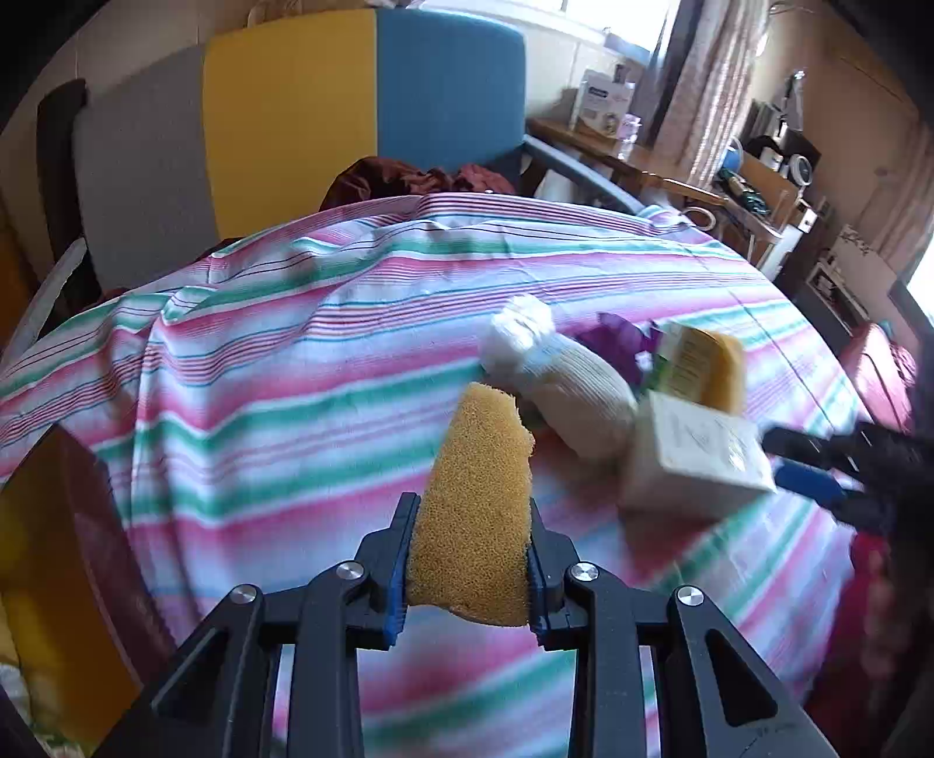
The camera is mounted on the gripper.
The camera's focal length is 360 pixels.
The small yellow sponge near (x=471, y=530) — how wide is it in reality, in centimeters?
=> Roughly 2.9 centimeters.
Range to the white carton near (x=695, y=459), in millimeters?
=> 161 millimeters from the camera.
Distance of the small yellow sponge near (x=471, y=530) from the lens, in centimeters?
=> I'd estimate 8.8 centimeters.
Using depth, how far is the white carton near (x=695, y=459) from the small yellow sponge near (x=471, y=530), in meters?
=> That's roughly 0.142 meters.
